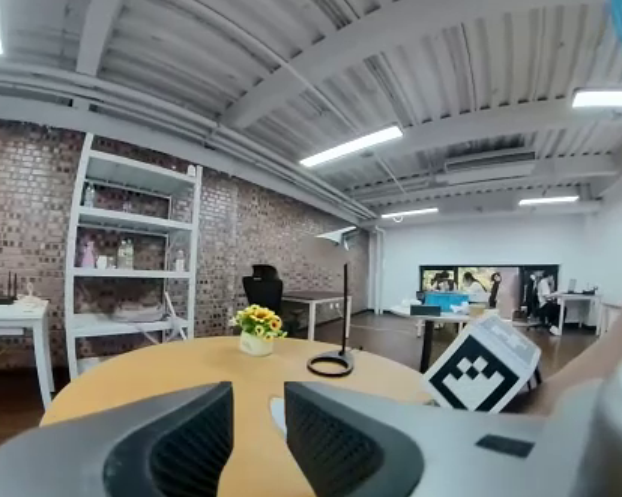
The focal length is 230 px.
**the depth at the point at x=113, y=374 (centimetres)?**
41.2 centimetres

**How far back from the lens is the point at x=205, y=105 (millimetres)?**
2332 millimetres

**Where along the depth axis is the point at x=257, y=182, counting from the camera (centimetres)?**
334.5 centimetres

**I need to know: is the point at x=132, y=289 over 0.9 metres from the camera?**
yes

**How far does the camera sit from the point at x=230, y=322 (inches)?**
111.2 inches

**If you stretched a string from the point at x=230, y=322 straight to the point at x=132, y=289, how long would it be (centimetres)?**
138.3 centimetres

